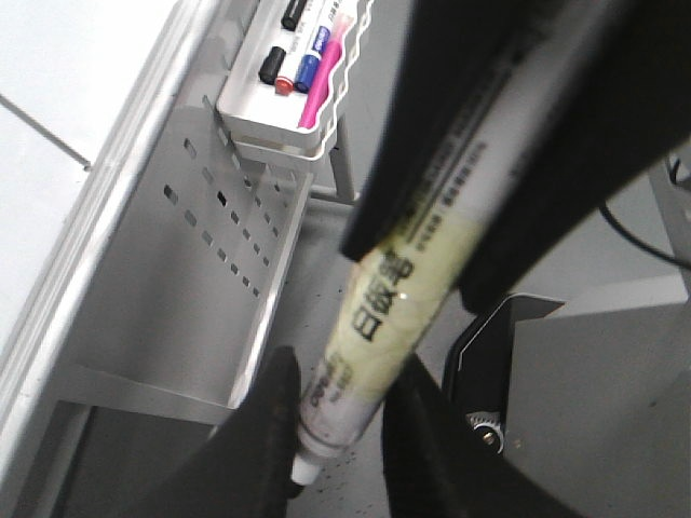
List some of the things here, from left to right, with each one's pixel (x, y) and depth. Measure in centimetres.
1. white metal tray: [262, 123]; 42.7 cm
2. black marker pen: [270, 67]; 45.6 cm
3. blue marker pen: [309, 65]; 45.5 cm
4. pink marker pen: [317, 93]; 44.4 cm

